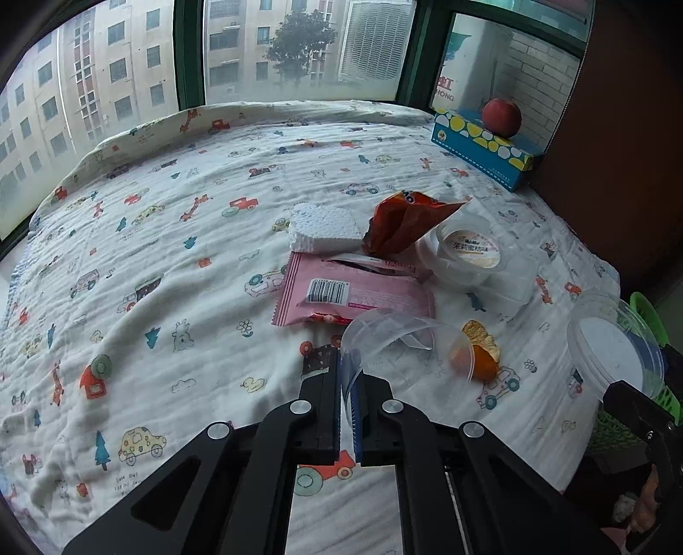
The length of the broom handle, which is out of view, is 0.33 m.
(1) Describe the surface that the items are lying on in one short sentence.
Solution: The items are lying on a white cloth printed with cartoon cars, trees and animals.
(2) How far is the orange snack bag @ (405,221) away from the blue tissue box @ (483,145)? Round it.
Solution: My estimate is 38 centimetres.
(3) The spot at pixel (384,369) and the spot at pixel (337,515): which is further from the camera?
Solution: The spot at pixel (384,369), it's more distant.
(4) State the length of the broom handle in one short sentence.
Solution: The broom handle is 0.33 m long.
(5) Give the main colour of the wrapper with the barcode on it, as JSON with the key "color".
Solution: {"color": "pink"}
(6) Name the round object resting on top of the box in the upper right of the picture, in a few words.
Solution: A red apple
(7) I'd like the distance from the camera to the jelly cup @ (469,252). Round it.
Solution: Maybe 22 centimetres.
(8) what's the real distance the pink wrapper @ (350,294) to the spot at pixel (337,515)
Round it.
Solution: roughly 16 centimetres
